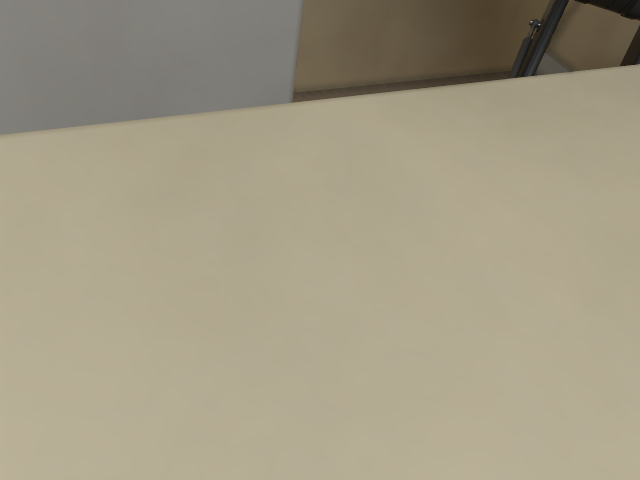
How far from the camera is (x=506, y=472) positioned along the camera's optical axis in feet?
0.626

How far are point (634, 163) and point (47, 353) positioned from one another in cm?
48.5

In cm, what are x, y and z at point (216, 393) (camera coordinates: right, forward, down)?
(-5.0, 19.1, 7.5)

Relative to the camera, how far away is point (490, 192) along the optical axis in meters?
0.313

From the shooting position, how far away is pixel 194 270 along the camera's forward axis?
229 millimetres

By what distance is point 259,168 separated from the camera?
28.8 centimetres

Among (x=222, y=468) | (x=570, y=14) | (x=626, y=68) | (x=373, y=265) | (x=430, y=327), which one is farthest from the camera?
(x=570, y=14)

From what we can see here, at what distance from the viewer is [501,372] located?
0.728 feet

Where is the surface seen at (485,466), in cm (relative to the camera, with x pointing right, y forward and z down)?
(8.1, 19.1, 11.0)

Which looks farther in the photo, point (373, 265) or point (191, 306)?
point (373, 265)

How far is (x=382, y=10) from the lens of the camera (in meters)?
1.465

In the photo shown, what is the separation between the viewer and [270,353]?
0.207 m

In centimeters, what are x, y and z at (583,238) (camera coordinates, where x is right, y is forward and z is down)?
(20.1, 29.9, -0.1)

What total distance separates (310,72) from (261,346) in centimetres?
152.6

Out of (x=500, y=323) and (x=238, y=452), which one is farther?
(x=500, y=323)

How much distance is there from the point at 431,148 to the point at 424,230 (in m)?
0.095

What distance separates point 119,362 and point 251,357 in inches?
2.51

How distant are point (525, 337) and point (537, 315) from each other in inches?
0.82

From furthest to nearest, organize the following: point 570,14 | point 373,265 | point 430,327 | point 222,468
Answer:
point 570,14
point 373,265
point 430,327
point 222,468

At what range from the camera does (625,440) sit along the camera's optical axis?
0.210m

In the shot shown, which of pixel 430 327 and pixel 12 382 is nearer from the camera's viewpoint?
pixel 12 382

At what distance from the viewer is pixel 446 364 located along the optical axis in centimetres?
21.9

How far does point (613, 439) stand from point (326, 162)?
24.4cm
